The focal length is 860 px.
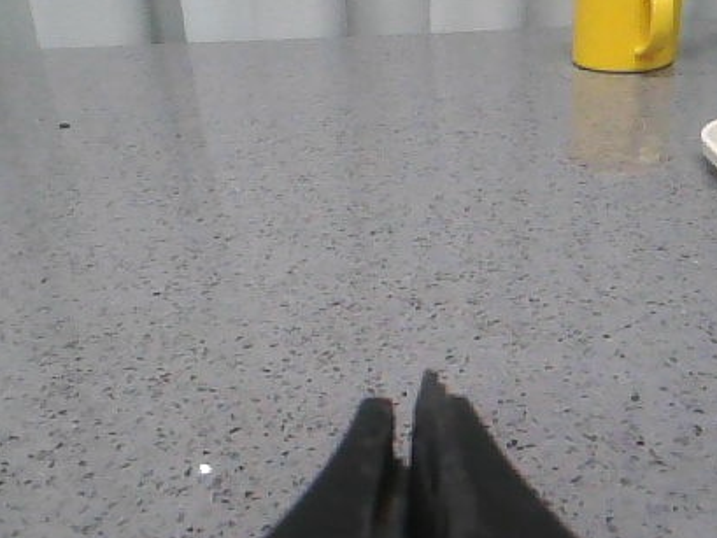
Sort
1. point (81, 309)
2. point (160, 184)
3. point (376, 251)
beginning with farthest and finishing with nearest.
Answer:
point (160, 184)
point (376, 251)
point (81, 309)

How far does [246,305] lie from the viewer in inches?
12.14

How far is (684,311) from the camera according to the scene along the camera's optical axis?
28.0cm

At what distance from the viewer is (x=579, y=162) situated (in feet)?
1.350

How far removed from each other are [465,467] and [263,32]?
0.647 metres

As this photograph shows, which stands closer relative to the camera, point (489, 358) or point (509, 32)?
point (489, 358)

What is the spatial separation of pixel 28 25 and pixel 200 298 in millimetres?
502

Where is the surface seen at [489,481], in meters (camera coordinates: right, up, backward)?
(0.014, -0.023, -0.092)

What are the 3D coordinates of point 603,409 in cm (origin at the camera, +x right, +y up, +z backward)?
(6.9, -3.9, -23.7)

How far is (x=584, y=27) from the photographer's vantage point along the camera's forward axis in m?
0.553

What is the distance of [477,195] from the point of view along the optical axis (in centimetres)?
38.3

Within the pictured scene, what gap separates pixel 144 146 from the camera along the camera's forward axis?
0.480m

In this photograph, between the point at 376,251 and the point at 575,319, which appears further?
the point at 376,251

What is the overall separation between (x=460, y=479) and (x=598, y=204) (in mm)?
293

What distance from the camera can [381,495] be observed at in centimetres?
9.4

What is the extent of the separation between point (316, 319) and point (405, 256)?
54 millimetres

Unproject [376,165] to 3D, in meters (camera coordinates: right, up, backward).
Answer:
(0.009, 0.051, -0.426)

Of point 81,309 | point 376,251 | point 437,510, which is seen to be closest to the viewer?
point 437,510

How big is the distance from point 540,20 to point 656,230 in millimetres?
406

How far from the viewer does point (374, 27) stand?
70.7 cm

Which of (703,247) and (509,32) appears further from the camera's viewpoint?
(509,32)

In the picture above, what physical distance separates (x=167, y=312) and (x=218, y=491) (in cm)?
10.0

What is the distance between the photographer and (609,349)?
0.263 m
